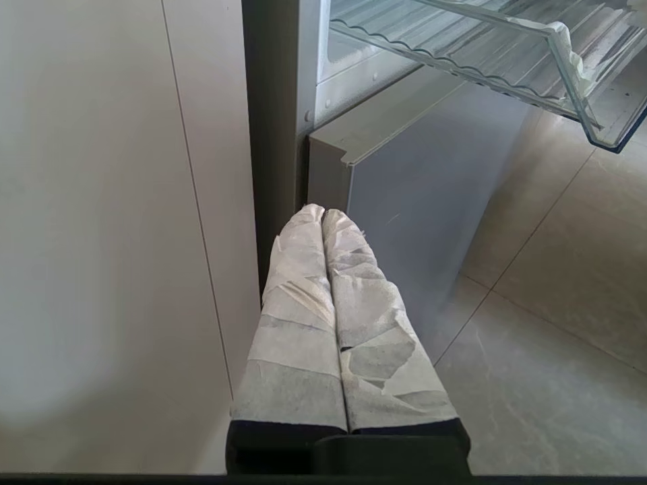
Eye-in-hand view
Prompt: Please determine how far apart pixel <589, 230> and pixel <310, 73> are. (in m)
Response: Roughly 1.440 m in a straight line.

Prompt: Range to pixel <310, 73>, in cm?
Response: Approximately 39.2 cm.

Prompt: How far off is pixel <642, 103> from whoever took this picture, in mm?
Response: Looks like 387 mm.

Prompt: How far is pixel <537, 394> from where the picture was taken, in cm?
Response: 112.7 cm from the camera.

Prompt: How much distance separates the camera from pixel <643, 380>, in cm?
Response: It's roughly 117.7 cm from the lens.

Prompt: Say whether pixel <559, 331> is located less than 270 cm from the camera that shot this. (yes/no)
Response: yes

